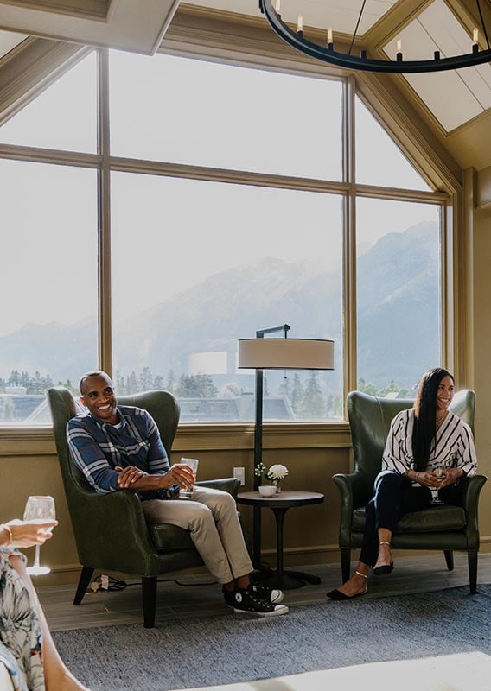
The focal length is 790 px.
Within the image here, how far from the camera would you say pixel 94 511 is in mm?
3715

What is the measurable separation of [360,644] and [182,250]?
2.51 metres

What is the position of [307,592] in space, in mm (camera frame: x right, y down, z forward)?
(321, 1287, 4098)

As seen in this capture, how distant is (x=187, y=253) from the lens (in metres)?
4.77

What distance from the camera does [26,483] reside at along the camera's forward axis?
425 cm

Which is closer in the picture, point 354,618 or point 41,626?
point 41,626

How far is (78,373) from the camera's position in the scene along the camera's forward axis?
4.46 m

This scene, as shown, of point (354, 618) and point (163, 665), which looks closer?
point (163, 665)

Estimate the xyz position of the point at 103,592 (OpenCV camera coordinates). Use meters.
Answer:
(-0.75, 1.30, 4.14)

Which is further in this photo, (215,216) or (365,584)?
(215,216)

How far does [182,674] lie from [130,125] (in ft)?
10.1

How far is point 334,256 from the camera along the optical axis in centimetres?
512

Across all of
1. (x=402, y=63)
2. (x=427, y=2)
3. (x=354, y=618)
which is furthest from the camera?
(x=427, y=2)

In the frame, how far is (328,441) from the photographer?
489 centimetres

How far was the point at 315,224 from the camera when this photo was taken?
5090 millimetres

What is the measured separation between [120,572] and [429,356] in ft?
8.80

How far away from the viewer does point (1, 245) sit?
4.35 meters

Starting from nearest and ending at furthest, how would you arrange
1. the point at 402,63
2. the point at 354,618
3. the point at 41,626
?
the point at 41,626, the point at 402,63, the point at 354,618

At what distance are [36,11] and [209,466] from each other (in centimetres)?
265

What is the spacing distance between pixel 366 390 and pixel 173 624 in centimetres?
217

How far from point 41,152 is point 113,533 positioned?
217cm

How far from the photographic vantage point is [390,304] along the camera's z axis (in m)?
5.26

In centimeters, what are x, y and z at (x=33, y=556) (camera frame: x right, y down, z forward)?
(-121, 121, 450)
